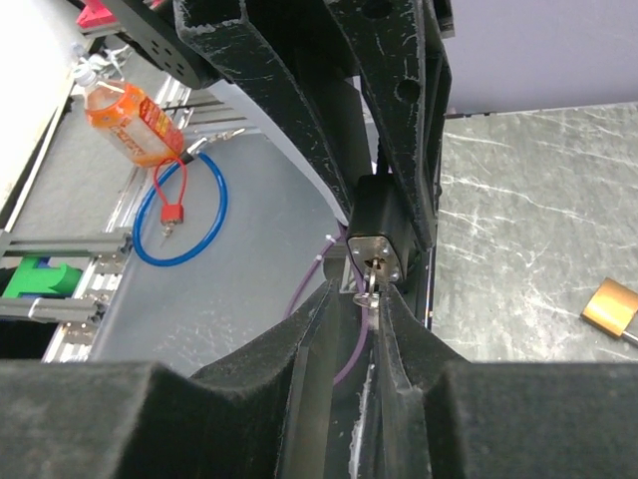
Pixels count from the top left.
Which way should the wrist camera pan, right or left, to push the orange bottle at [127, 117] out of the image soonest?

Right

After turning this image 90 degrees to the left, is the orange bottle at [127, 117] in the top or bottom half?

Bottom

